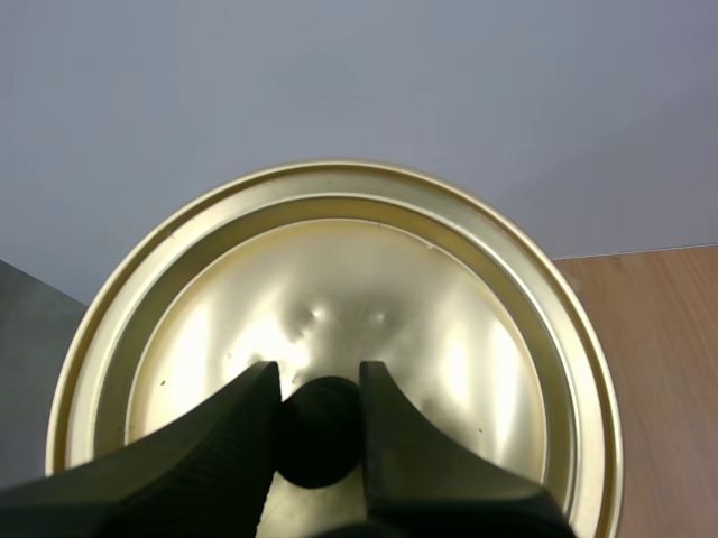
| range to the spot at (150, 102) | 301 millimetres |
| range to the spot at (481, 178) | 376 millimetres |
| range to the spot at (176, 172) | 362 millimetres |
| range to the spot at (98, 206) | 401 millimetres |
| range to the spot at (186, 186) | 379 millimetres |
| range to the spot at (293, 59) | 275 millimetres |
